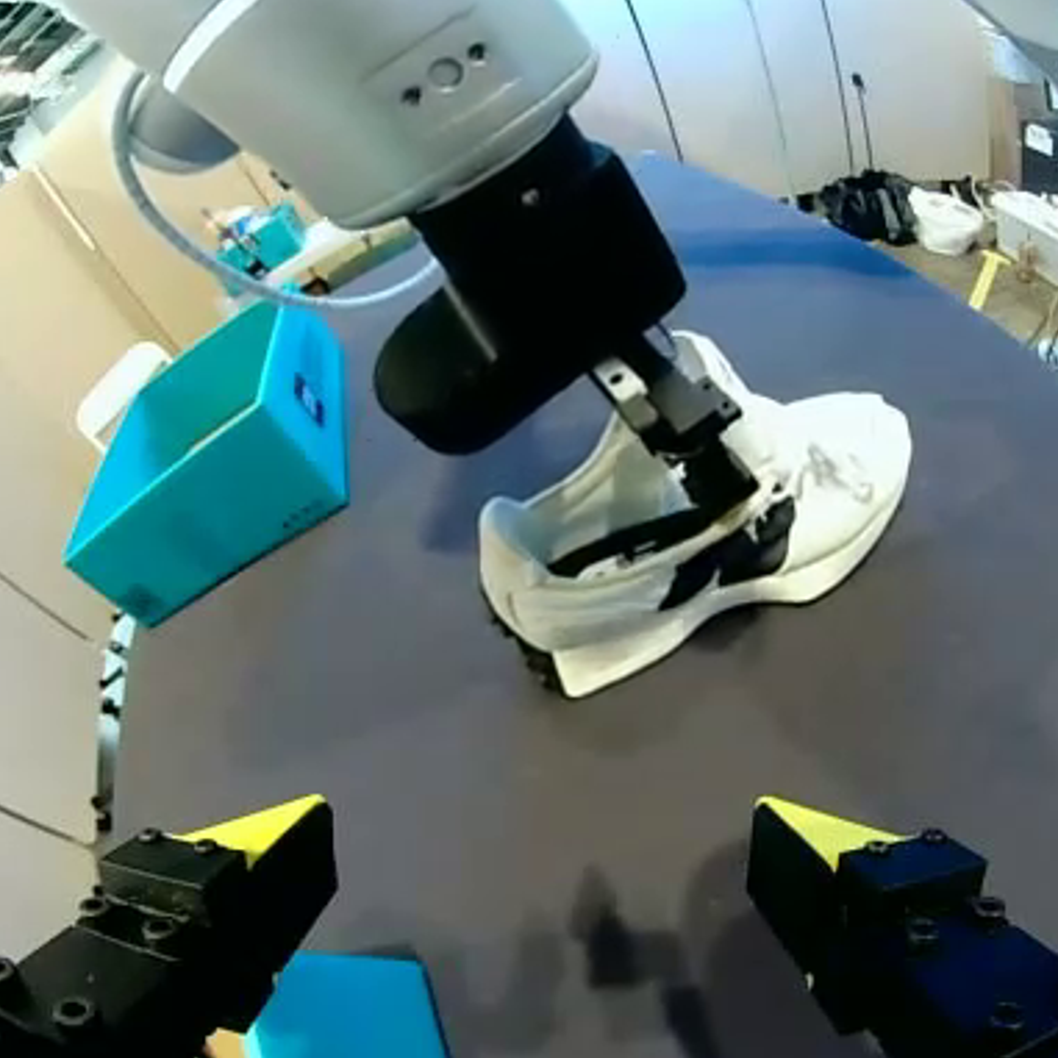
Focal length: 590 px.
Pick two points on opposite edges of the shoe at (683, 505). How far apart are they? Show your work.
Physical span ≈ 14.0 cm
Endpoints: (608, 421), (769, 601)
Apparent span = sqrt((769 - 608)^2 + (601 - 421)^2) = 241 px
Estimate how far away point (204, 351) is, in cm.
68.8
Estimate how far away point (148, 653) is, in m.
0.542
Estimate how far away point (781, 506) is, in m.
0.297
